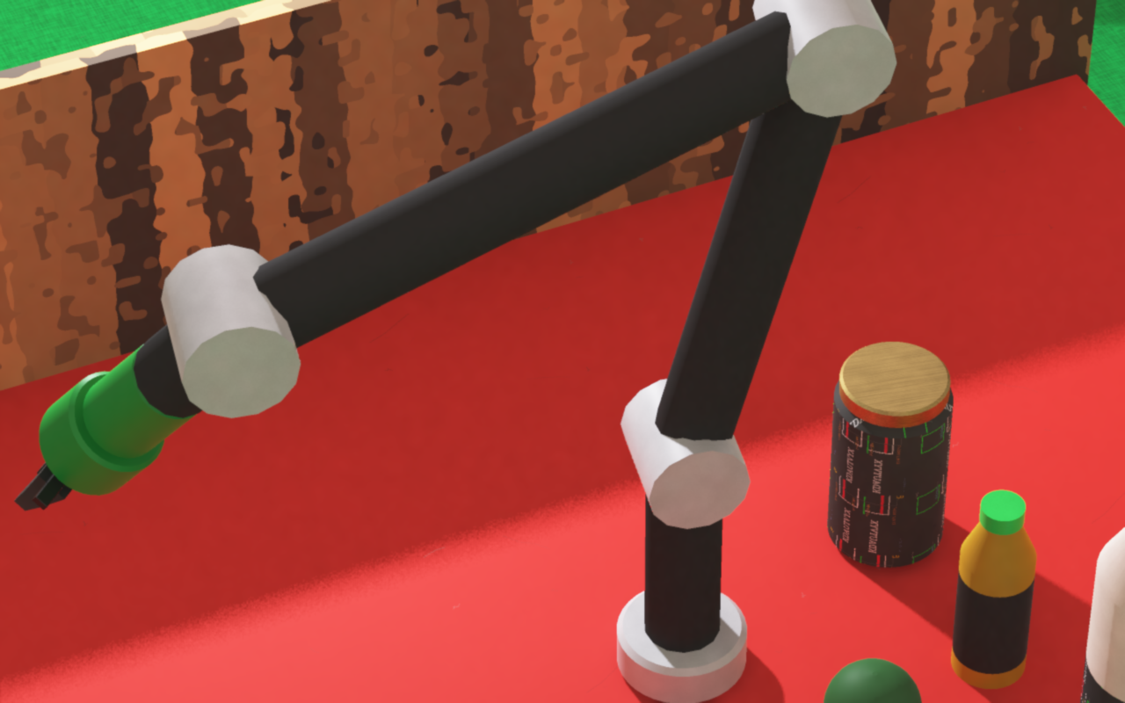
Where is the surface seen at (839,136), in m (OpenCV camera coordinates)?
(0.224, -0.173, 3.040)

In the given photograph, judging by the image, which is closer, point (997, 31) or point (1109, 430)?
point (1109, 430)

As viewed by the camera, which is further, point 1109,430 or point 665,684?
point 1109,430

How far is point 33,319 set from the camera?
2.804m

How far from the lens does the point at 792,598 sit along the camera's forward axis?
8.738ft

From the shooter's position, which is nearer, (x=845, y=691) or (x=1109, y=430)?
(x=845, y=691)

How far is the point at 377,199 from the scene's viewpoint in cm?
287.3

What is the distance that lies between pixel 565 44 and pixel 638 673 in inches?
20.95

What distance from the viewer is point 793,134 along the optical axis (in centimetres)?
229.7

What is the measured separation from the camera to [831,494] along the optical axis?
105.23 inches

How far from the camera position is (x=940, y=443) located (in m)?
2.617

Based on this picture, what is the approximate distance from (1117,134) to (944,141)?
14.1 centimetres

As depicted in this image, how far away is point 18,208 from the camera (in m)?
2.732

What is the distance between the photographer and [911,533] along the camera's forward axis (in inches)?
104.67

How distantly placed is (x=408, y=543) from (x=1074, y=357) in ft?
1.755

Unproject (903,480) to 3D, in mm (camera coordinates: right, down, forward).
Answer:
(237, 90, 2621)

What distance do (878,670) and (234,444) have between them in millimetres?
547

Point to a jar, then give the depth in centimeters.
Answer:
[889, 454], 260.4 centimeters
